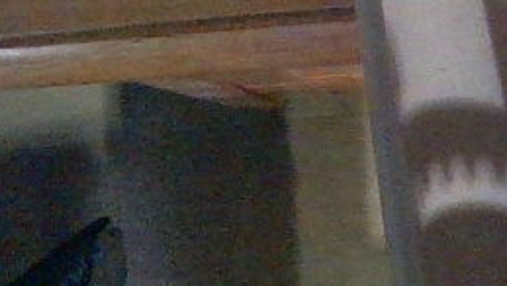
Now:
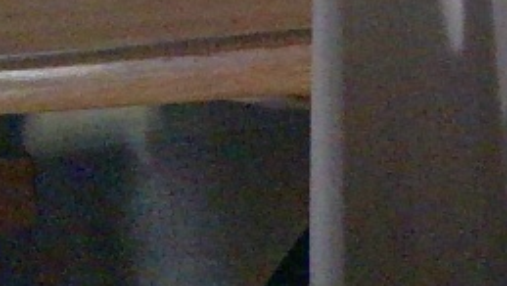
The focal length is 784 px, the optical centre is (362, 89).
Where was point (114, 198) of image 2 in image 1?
[70, 196]
